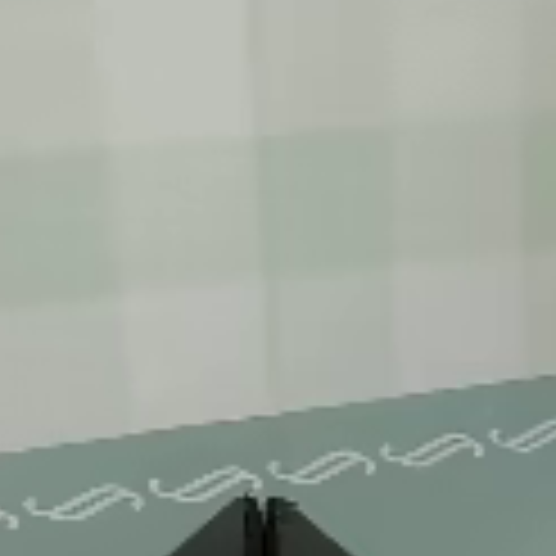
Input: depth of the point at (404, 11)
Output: 30.2 centimetres
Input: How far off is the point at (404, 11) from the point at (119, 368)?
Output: 12.5 centimetres
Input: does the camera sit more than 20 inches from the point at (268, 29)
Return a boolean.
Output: false
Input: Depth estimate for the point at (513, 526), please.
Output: 33.9 centimetres
